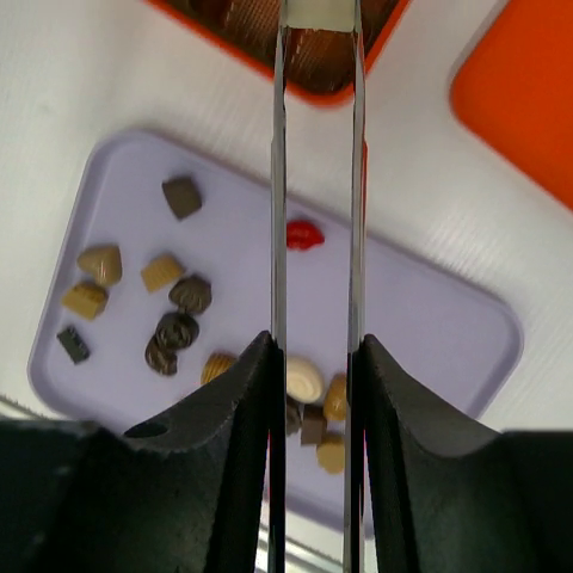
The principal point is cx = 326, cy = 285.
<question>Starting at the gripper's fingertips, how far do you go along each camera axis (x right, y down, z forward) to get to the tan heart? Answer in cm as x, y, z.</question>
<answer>-14.7, -3.4, 15.9</answer>
